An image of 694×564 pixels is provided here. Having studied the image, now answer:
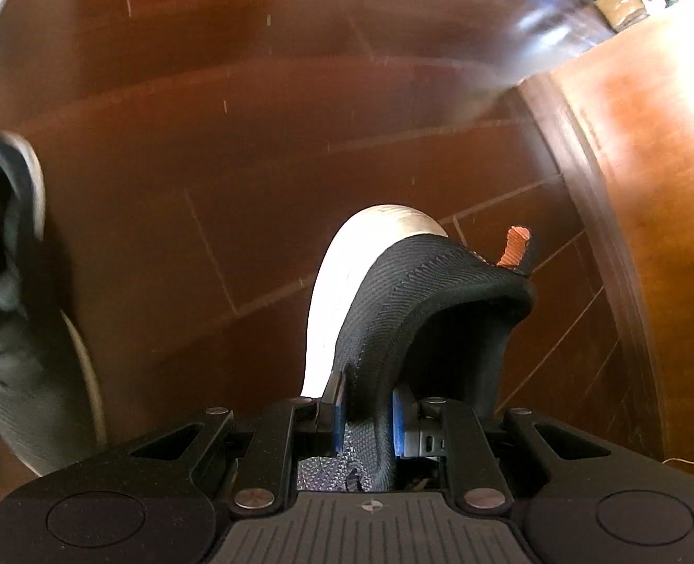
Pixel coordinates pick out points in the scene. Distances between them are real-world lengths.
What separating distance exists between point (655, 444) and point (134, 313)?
3.520ft

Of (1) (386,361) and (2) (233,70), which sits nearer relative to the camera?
(1) (386,361)

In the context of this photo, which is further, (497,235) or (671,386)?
(671,386)

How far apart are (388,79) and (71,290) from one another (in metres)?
0.433

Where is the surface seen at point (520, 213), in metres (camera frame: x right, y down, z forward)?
(0.256, -0.104, 0.537)

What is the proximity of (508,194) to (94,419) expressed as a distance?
1.861ft

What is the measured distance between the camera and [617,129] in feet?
1.847

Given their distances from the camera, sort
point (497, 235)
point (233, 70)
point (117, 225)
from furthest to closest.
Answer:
1. point (497, 235)
2. point (233, 70)
3. point (117, 225)

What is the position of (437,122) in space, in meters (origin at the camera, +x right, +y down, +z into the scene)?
(0.119, -0.216, 0.487)

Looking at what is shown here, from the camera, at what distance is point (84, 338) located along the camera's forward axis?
25.0 centimetres

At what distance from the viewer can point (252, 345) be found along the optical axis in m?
0.316

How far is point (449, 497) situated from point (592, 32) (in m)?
1.967

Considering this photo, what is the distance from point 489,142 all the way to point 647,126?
1.096 ft

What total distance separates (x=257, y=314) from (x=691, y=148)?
0.743m

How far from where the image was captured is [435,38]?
0.540 meters

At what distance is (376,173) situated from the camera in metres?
0.415

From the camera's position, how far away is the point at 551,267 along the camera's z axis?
1.806ft

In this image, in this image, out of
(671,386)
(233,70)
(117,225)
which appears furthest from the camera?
(671,386)

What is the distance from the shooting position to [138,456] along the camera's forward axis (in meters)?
0.071

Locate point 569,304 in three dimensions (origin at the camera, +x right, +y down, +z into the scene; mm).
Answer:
(359, 36, 561)

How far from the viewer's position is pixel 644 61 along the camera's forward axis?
45.6 centimetres

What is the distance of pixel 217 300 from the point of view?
309 millimetres
